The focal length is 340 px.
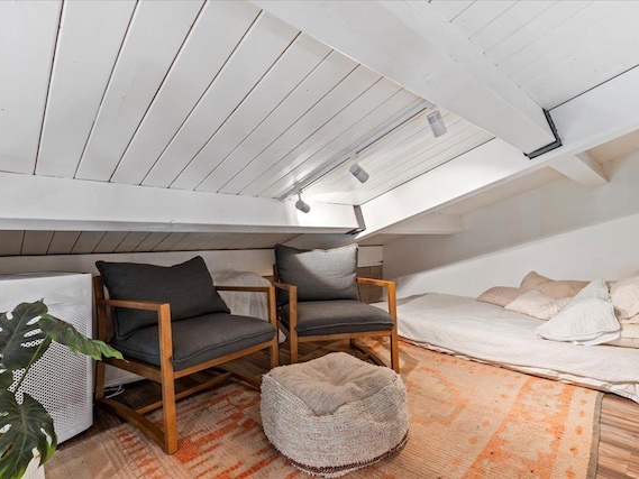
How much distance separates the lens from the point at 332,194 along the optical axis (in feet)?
8.31

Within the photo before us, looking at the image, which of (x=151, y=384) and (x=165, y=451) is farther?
(x=151, y=384)

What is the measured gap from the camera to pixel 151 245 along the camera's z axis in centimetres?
237

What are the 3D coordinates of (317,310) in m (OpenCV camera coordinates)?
(-0.02, 0.47, 2.25)

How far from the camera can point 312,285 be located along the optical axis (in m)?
2.58

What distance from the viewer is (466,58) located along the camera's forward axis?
3.91 feet

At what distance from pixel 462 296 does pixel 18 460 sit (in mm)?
3709

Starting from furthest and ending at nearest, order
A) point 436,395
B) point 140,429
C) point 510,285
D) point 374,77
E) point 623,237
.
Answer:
point 510,285, point 623,237, point 436,395, point 140,429, point 374,77

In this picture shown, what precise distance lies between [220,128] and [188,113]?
0.52 feet

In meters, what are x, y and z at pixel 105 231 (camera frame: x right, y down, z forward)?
(-1.23, -0.04, 1.93)

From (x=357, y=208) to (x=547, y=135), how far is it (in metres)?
1.47

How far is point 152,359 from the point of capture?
1585mm

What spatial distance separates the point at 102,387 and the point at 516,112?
101 inches

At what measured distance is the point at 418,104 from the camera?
157cm

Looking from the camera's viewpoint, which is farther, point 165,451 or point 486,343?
point 486,343

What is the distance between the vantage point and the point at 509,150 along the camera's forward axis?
81.7 inches

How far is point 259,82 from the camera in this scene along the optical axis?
123 centimetres

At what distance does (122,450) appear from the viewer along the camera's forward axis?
1534 millimetres

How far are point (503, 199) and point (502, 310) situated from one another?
3.88 ft

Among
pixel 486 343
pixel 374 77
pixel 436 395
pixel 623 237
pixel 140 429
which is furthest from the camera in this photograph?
pixel 623 237

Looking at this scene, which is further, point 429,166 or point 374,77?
point 429,166

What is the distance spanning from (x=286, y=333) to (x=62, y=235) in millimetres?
1421

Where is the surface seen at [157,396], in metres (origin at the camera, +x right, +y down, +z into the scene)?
(-1.00, 0.97, 2.08)
